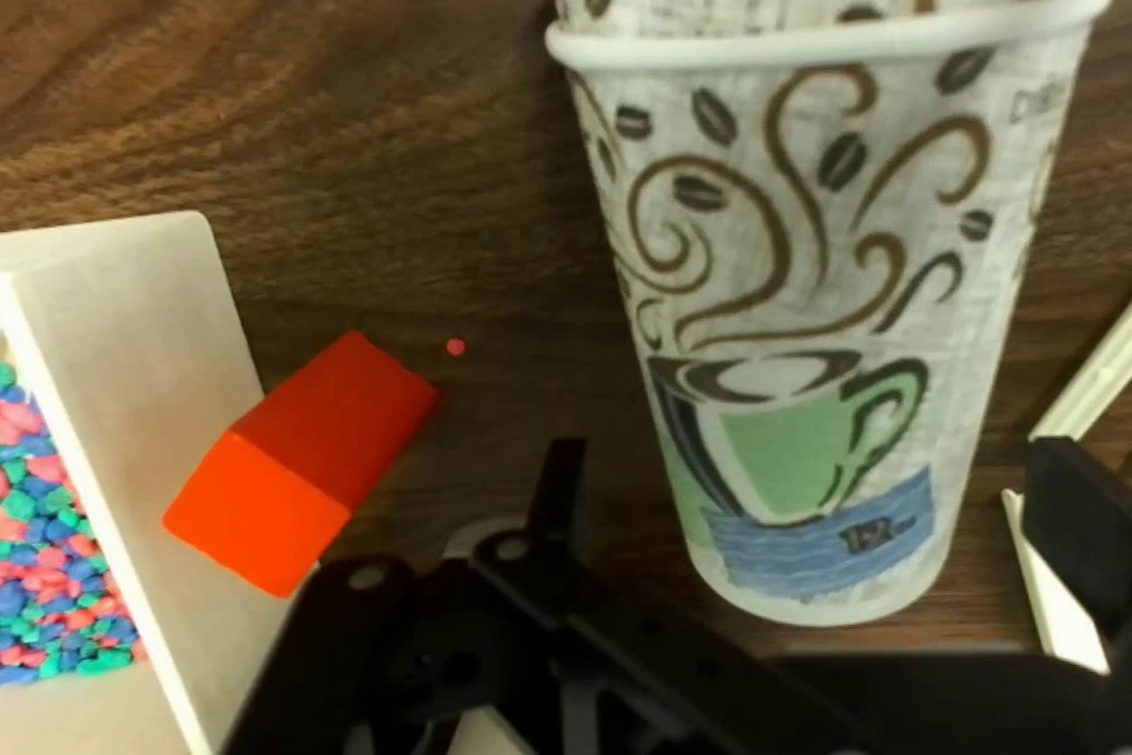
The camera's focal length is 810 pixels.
how wide would u say the red block at (304, 460) is
In cm, please. Leave out the unit.
2.9

Determine the length of the red block at (304, 460). In cm, please. Leave out the unit.
6.2

